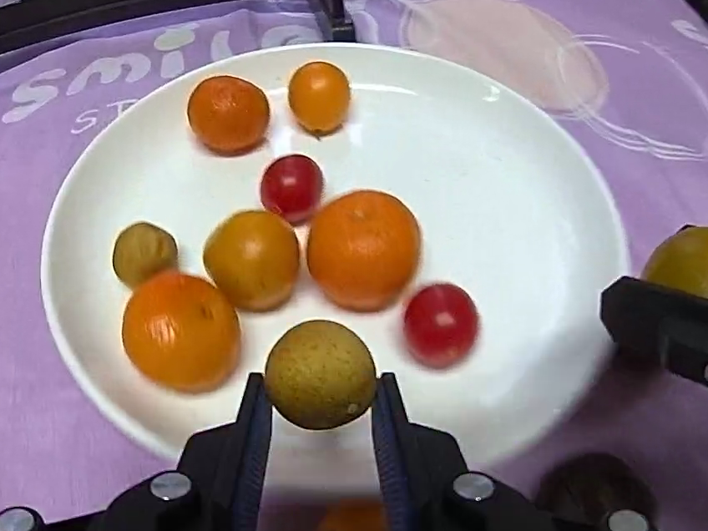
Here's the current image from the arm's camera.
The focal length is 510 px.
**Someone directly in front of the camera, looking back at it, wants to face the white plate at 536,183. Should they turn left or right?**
Left

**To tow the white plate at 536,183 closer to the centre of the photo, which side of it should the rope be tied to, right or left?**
Left

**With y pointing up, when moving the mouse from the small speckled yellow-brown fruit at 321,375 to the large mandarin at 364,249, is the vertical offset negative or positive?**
Positive

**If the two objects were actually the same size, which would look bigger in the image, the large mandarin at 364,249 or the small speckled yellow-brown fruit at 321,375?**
The small speckled yellow-brown fruit

